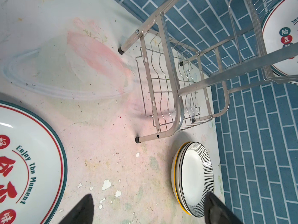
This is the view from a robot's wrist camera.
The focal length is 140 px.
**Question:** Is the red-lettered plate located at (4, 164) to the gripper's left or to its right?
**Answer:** Left!

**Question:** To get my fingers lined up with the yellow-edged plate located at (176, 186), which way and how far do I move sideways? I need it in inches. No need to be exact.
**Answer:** From here, 3 in to the right.

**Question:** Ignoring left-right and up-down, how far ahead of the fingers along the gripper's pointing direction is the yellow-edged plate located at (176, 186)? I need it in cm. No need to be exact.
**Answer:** Still 20 cm.

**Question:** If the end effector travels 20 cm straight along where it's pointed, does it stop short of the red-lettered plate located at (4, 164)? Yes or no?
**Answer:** No

